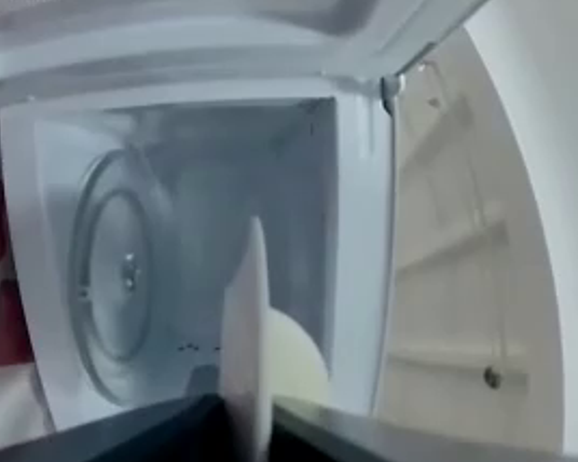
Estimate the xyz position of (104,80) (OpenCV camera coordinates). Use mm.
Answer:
(-90, -77, 137)

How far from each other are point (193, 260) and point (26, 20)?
38.0cm

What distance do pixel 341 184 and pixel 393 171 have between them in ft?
0.105

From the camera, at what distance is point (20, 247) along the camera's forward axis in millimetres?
164

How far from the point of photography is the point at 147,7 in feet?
0.332

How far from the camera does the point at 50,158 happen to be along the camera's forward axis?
169mm

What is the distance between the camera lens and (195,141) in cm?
40.5

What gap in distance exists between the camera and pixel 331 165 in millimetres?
192

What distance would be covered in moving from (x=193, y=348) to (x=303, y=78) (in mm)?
390

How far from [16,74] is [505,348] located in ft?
10.839

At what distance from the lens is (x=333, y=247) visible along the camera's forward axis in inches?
7.82

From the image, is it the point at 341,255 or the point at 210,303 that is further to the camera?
the point at 210,303

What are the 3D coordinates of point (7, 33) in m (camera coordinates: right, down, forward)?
(-0.109, -0.082, 0.088)

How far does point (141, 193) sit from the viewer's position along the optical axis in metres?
0.342

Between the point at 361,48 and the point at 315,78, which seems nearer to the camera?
the point at 361,48

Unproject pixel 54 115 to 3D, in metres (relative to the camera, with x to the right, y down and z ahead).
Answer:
(-0.139, -0.072, 0.158)

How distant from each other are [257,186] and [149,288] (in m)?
0.198

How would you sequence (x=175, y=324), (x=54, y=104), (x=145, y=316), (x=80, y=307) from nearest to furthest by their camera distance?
(x=54, y=104)
(x=80, y=307)
(x=145, y=316)
(x=175, y=324)

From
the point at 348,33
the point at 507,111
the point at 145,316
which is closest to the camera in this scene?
the point at 348,33

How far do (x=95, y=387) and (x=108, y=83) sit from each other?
218 mm

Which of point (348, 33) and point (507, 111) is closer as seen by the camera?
point (348, 33)

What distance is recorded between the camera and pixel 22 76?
113mm

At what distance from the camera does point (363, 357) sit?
206 millimetres
